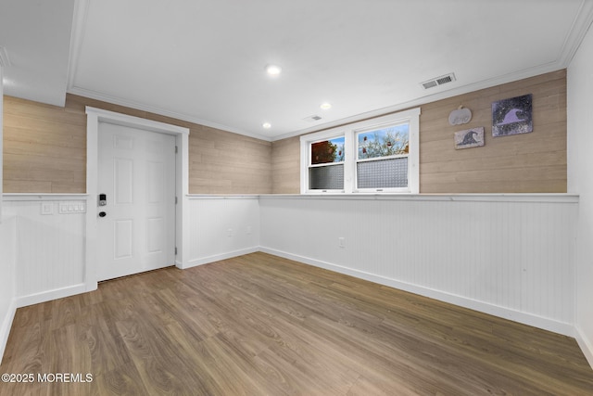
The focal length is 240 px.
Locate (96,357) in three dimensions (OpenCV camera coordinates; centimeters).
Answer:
(-142, 113, 170)

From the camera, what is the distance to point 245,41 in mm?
1956

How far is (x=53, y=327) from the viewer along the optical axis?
2072 mm

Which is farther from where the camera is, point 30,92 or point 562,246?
point 30,92

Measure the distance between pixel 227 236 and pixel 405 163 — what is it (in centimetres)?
317

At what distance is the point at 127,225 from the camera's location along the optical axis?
133 inches

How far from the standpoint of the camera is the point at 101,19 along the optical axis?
5.60 feet

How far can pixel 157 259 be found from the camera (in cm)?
369

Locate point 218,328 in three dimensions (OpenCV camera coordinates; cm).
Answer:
(-68, 113, 207)

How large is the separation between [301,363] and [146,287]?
7.51ft

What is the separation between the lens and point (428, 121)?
122 inches

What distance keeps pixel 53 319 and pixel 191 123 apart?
9.52 feet

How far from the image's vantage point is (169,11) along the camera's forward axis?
5.39 ft

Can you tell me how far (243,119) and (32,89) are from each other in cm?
233

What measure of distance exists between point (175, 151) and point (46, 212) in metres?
1.72

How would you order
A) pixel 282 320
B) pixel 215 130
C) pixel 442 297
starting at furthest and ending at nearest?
pixel 215 130 > pixel 442 297 > pixel 282 320

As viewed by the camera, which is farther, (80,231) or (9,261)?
(80,231)

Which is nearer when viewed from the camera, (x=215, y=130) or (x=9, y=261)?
(x=9, y=261)

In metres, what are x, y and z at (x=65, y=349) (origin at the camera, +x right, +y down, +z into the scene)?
(-1.73, 1.13, 1.79)

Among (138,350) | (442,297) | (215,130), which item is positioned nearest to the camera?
(138,350)

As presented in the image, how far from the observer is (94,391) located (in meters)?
1.40

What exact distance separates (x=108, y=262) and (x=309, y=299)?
2727mm

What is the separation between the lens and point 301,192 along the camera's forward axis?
462 cm
